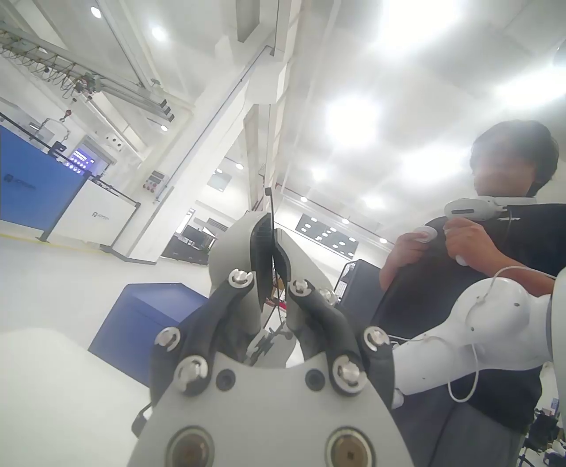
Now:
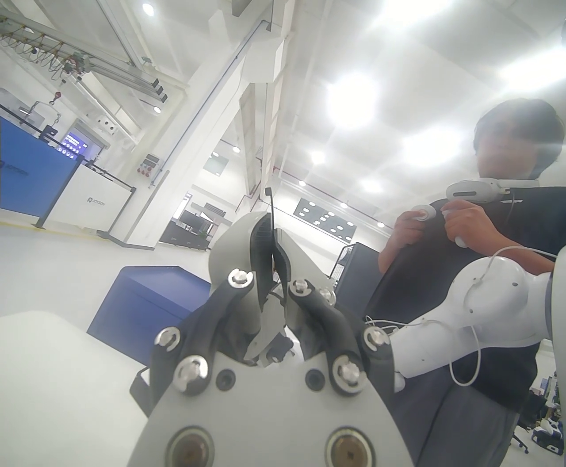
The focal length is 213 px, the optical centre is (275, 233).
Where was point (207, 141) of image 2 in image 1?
[211, 158]
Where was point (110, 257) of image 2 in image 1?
[112, 272]
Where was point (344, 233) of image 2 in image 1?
[346, 249]
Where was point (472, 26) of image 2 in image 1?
[467, 47]
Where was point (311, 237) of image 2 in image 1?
[313, 253]
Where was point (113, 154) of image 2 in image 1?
[119, 169]
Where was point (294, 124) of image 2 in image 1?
[296, 143]
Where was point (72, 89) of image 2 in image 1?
[82, 107]
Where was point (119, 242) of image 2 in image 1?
[121, 256]
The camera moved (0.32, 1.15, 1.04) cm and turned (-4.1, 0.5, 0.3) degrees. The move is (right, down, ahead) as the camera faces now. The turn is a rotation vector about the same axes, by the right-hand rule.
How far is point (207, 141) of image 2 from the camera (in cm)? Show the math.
In image 1: (211, 158)
Lens distortion: small
Corrected for the turn = (211, 158) rotated by (4.1, -0.5, -0.3) degrees = (207, 141)
Shift in x = 207 - 207 = 0 px, too small to triangulate
Depth by eye ≈ 519.6 cm
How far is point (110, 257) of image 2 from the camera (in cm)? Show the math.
In image 1: (112, 272)
Lens distortion: too large to triangulate
Depth by eye ≈ 310.1 cm
